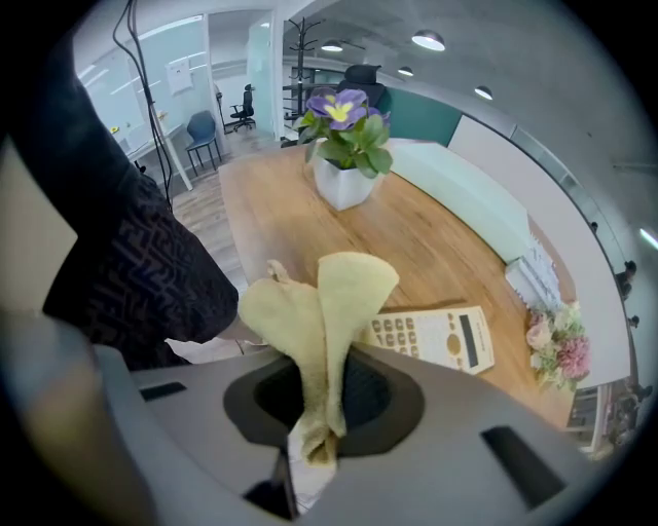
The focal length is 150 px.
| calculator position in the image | x=437, y=336 |
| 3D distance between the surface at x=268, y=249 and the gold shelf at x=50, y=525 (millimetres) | No gold shelf visible |
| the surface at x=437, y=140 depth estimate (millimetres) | 710 |
